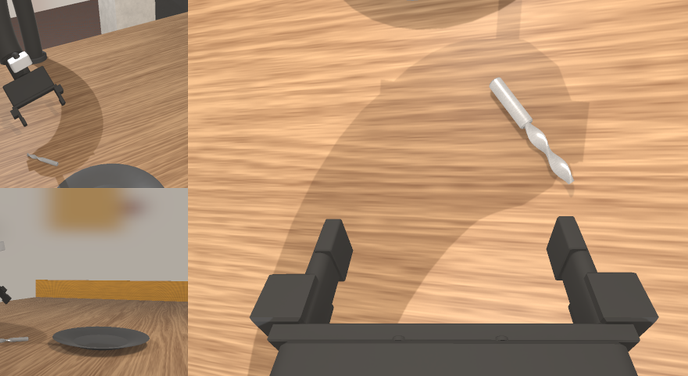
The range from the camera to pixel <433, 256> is 22.9 centimeters.
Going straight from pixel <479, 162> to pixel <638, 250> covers 11.9 centimeters.
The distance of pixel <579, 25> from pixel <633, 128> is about 8.1 centimeters.
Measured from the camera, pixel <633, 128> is 20.1 centimeters away.
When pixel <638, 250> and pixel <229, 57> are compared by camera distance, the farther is pixel <229, 57>.
